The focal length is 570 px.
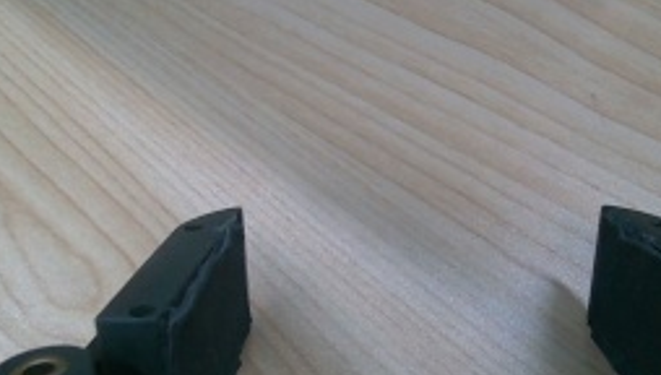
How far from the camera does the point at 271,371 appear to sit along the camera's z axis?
0.332 ft

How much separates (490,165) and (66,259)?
0.294ft

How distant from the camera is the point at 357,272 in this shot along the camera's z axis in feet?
0.362

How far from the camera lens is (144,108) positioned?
136 mm

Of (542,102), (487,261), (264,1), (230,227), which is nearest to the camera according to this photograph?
(230,227)

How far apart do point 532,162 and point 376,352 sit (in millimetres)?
54

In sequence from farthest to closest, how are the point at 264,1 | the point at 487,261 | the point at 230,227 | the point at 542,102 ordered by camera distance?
1. the point at 264,1
2. the point at 542,102
3. the point at 487,261
4. the point at 230,227

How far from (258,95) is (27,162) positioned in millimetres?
53

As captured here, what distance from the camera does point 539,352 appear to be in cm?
9.9

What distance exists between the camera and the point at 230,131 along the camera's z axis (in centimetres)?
13.1

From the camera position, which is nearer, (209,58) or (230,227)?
(230,227)

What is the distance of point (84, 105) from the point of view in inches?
5.41

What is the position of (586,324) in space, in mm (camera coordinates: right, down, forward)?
(48, 26, 102)

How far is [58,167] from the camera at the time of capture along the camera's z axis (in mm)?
128

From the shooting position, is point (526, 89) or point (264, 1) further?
point (264, 1)

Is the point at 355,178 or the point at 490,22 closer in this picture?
the point at 355,178

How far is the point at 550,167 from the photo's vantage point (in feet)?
0.395

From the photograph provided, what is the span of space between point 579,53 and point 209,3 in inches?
3.80

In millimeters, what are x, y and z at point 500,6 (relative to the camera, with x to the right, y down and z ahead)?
(45, -48, 148)

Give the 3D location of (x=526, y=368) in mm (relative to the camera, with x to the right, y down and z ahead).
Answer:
(35, 32, 98)

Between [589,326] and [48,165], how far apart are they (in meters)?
0.117

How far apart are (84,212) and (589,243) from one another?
104mm

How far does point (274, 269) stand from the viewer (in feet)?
0.367
